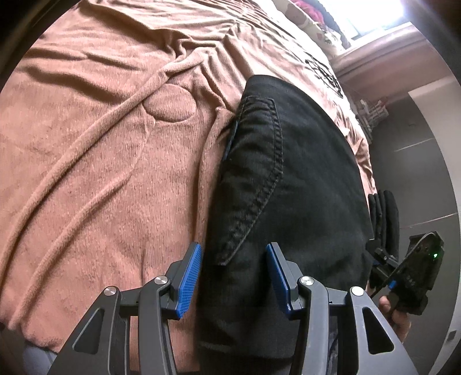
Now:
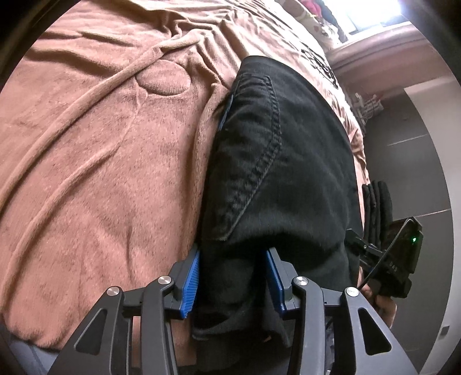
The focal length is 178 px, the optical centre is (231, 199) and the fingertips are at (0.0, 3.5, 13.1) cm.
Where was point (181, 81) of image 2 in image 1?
[187, 106]
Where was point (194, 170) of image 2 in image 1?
[198, 197]
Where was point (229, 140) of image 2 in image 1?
[233, 171]
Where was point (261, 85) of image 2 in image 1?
[265, 110]
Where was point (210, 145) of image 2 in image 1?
[215, 173]
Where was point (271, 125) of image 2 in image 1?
[273, 154]
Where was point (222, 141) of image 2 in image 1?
[226, 171]
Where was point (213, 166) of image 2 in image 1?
[218, 196]
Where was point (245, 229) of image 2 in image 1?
[244, 256]
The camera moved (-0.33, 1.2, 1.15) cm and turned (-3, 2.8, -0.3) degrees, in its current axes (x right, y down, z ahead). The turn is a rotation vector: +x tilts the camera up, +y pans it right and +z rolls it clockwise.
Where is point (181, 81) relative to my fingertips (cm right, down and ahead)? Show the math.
Match in image 1: (187, 106)
Lens distortion: too large to triangulate
Depth by eye: about 13.9 cm
Right of the camera: about -4.9 cm
Down from the camera: about -11.3 cm
From the fingertips = (right, down, depth) - fingertips = (-4.9, -11.3, 13.9) - (0.0, 3.5, 13.1) = (-4.9, -14.8, 0.8) cm
Is that point where the fingertips would close? no
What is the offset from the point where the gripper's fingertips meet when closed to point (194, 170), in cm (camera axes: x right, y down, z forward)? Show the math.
Match in image 1: (198, 197)
Lens distortion: too large to triangulate
Depth by eye: about 12.4 cm
Right of the camera = (x - centre x) * depth / focal length = (194 - 231) * 12.4 / 178 = -2.6 cm
Down from the camera = (y - centre y) * depth / focal length = (170 - 199) * 12.4 / 178 = -2.0 cm
From the fingertips = (right, down, depth) - fingertips = (-2.6, -2.0, 12.4) - (0.0, 3.5, 13.1) = (-2.6, -5.5, -0.7) cm
Is that point where the fingertips would close? no
